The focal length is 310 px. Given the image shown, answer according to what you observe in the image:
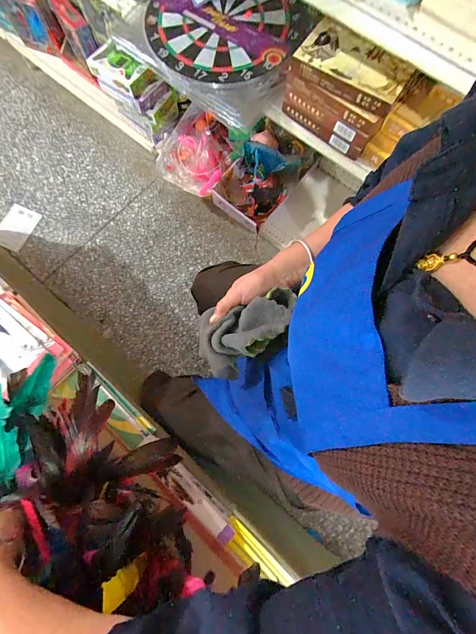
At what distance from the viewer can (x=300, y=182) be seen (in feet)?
3.51

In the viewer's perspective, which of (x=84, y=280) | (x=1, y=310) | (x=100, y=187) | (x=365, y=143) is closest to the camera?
(x=1, y=310)

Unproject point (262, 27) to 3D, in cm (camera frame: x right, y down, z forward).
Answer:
(5.5, -63.8, 67.6)

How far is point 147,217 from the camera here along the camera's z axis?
128.7cm

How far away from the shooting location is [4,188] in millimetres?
1269

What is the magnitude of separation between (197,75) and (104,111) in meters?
0.77

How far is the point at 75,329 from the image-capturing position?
1.11 m

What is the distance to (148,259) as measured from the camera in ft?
4.03

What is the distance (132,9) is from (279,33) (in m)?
0.37

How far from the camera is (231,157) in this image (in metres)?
1.09

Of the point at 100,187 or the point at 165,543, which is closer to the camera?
the point at 165,543

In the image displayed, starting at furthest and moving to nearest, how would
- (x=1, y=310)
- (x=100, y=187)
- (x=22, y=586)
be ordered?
(x=100, y=187)
(x=1, y=310)
(x=22, y=586)

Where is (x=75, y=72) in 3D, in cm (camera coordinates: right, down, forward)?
(-65.2, -98.2, 123.5)

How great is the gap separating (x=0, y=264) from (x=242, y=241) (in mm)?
904

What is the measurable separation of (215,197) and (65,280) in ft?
2.13

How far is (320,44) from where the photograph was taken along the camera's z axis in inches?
21.77

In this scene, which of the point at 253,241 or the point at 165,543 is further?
the point at 253,241

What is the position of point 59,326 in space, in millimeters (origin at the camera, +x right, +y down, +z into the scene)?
(-641, 33, 1105)

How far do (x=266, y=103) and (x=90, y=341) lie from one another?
92.6cm

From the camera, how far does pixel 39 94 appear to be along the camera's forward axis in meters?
1.38

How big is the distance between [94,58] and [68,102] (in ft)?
1.66

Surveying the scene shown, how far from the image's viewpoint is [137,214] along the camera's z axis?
128.7 cm

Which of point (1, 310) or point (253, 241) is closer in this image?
point (1, 310)
